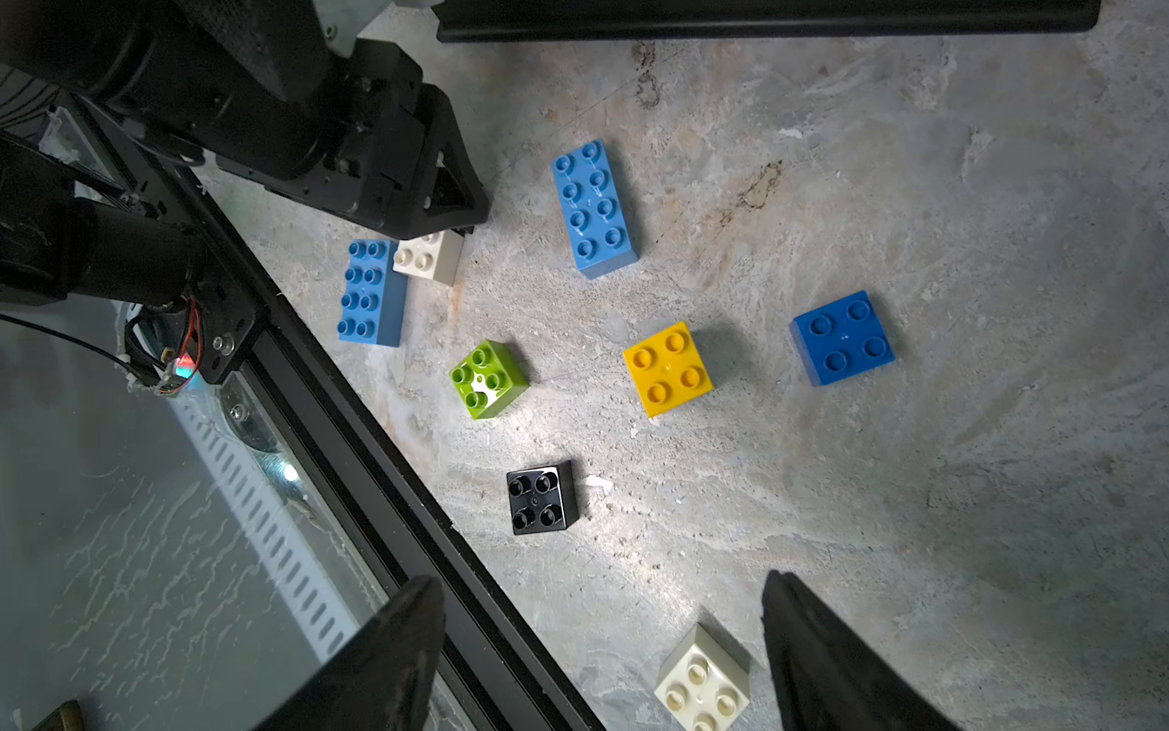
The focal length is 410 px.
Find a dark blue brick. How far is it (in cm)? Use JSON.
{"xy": [841, 335], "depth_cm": 18.2}
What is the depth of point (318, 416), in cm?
28.6
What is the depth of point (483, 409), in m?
0.23
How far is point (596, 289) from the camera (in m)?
0.23
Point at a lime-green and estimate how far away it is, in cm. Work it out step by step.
Position in the image: (487, 379)
Opposite edges: (460, 396), (516, 362)
Size in the image = √((516 − 460)² + (396 − 362)²) = 66 px
Real size ≈ 3.7 cm
Distance = focal length × real size / size in the image = 410 × 3.7 / 66 = 23.0 cm
